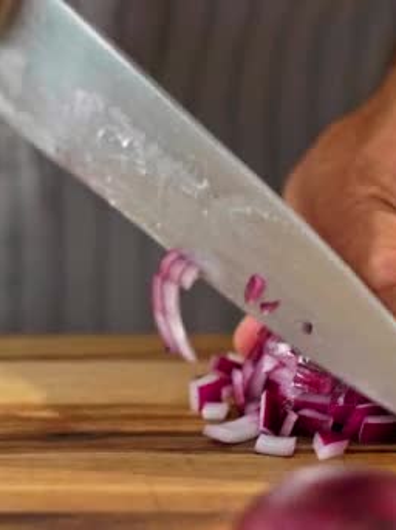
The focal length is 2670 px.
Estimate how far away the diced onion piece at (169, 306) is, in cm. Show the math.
Edge pixels: (176, 251), (173, 353)
True size ~ 3.1 cm
Apparent size = sqrt((176 - 173)**2 + (353 - 251)**2) = 102 px
Depth = focal length * true size / apparent size = 2670 * 3.1 / 102 = 81.1 cm
